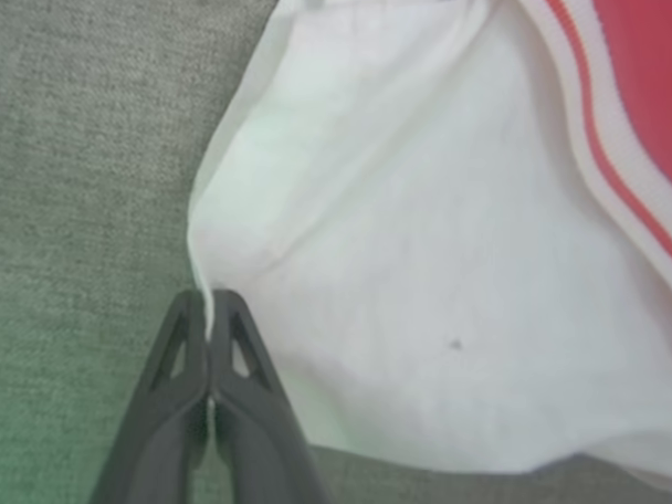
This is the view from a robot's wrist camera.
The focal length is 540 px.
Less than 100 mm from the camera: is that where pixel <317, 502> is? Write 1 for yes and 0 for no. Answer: 1
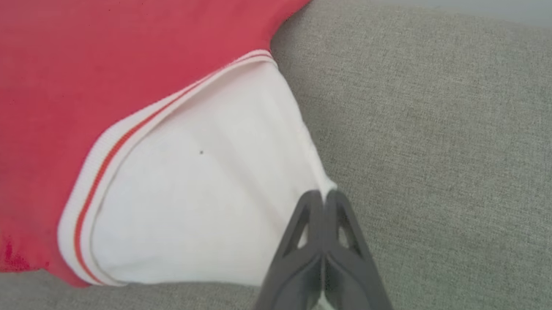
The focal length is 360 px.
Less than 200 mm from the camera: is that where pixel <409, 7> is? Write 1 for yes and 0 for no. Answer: 0
